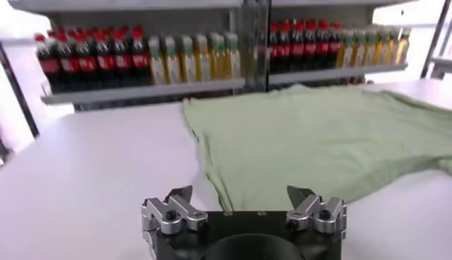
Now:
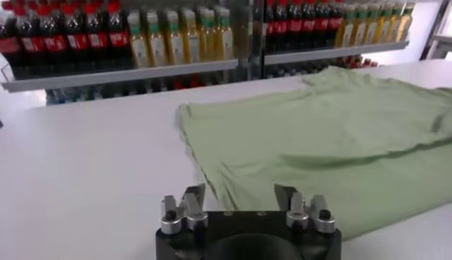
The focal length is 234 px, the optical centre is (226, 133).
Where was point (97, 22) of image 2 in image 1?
[123, 47]
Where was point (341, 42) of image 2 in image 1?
[342, 64]
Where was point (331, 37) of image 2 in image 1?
[332, 59]
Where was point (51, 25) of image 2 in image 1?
[85, 49]
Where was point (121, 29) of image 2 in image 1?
[143, 52]
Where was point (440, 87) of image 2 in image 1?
[419, 101]
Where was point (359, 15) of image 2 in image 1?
[357, 39]
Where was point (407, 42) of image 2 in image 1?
[406, 64]
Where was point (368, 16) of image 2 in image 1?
[366, 40]
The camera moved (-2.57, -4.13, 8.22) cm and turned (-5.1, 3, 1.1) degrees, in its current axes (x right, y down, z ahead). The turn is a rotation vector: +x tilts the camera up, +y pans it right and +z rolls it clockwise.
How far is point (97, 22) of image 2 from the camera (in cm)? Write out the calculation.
Match in image 1: (123, 47)
Lens distortion: small
Without the rotation = (123, 47) rotated by (5.1, -3, -1.1) degrees = (102, 22)
Parallax in x = 102 - 97 = 5 px, too small to triangulate
Depth ~ 83.2 cm
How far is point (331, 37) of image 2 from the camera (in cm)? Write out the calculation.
Match in image 1: (332, 59)
Lens distortion: small
Without the rotation = (332, 59) rotated by (5.1, -3, -1.1) degrees = (319, 35)
Parallax in x = 319 - 331 = -12 px
Pixels from centre = 319 - 226 = 93 px
Depth = (focal length * move right - pixels from centre * move ahead) / parallax = (234 * (-2.57) - 93 * 8.22) / (-12) = (-601.38 - 764.46) / (-12) = -1365.84 / (-12) = 113.8 cm
